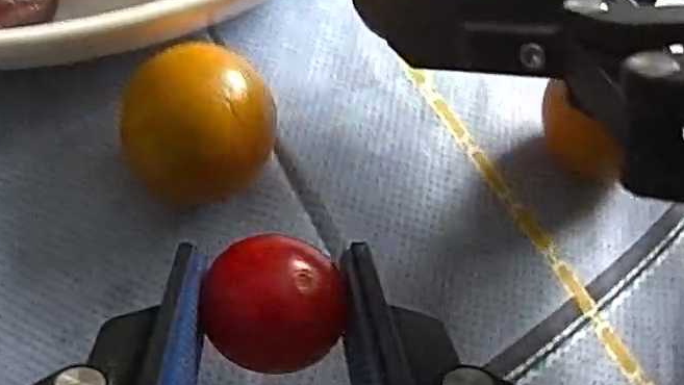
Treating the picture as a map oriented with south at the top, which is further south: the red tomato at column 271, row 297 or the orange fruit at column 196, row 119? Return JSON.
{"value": "the orange fruit"}
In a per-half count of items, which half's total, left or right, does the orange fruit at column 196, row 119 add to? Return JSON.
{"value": "left"}
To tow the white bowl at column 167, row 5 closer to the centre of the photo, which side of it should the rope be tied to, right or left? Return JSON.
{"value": "right"}
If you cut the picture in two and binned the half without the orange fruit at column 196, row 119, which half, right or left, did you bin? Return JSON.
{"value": "right"}
